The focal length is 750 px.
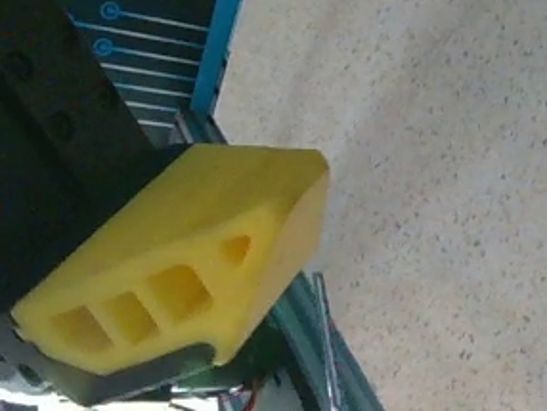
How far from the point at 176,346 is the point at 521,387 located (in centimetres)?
22.2

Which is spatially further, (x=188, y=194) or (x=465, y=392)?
(x=465, y=392)

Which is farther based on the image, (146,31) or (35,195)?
(146,31)

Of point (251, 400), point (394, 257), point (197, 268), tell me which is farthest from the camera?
point (251, 400)

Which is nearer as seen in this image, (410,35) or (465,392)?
(465,392)

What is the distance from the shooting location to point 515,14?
335 millimetres

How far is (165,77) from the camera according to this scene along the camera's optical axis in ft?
2.542

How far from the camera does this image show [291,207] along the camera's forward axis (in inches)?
4.75

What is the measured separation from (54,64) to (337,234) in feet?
1.034

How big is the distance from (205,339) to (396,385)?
287mm

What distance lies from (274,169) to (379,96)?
31.5 centimetres

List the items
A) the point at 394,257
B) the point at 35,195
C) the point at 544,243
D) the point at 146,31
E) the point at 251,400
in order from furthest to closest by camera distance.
the point at 146,31, the point at 251,400, the point at 394,257, the point at 544,243, the point at 35,195

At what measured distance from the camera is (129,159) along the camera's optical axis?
18.6 cm

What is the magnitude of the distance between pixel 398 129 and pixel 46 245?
279mm

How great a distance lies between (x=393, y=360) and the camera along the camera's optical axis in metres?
0.405

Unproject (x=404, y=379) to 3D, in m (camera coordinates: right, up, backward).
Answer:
(0.070, -0.093, -0.395)

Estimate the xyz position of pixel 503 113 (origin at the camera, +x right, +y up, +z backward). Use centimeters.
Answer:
(10.6, 4.2, -33.7)

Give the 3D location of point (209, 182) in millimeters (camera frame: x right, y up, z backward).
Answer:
(-12, 4, -148)

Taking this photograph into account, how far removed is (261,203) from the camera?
0.122m

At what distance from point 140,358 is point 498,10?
0.271 metres

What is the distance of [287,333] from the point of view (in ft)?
1.697

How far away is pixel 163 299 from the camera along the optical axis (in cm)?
13.6

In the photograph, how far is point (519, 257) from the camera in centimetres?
32.1
